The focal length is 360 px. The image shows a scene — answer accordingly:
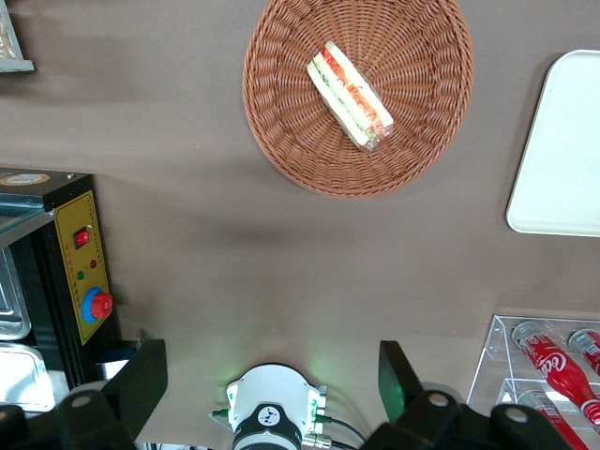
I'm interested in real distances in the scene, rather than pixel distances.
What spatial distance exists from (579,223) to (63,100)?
82.5 cm

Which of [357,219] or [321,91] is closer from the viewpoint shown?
[321,91]

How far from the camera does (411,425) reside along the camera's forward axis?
0.301 feet

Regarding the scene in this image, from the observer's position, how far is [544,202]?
574mm

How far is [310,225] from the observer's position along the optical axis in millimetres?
600

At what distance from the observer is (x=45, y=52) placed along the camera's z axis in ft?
1.668

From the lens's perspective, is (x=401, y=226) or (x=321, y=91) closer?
(x=321, y=91)

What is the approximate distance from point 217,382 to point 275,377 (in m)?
0.143

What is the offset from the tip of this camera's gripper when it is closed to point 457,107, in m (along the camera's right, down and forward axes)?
(0.214, -0.211, 0.306)

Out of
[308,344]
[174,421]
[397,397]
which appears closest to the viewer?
[397,397]

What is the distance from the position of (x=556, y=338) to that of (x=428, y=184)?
0.390 metres

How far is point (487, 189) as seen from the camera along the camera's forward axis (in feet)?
1.866

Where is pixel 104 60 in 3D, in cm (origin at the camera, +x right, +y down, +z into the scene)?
(-28.0, -23.9, 51.0)

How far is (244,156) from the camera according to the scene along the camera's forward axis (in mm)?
558

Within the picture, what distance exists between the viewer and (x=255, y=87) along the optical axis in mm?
474

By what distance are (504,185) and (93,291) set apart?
2.221 feet

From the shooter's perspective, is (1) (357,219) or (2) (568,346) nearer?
(1) (357,219)

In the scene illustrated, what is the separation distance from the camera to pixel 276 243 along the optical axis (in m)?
0.615

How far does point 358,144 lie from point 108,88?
0.376m

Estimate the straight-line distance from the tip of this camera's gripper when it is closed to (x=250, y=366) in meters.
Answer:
0.607

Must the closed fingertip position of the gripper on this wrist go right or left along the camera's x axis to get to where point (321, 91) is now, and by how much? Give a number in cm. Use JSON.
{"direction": "right", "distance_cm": 3.6}

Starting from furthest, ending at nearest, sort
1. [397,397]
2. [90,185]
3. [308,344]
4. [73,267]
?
[308,344], [90,185], [73,267], [397,397]

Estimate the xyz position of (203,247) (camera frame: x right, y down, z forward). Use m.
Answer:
(-0.168, 0.029, 0.621)

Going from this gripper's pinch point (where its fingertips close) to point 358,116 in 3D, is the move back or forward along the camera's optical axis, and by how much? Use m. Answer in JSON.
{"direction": "forward", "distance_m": 0.259}

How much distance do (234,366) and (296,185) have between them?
15.51 inches

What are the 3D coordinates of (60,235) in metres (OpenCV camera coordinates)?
(-0.336, 0.008, 0.501)

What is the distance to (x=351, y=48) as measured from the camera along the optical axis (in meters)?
0.487
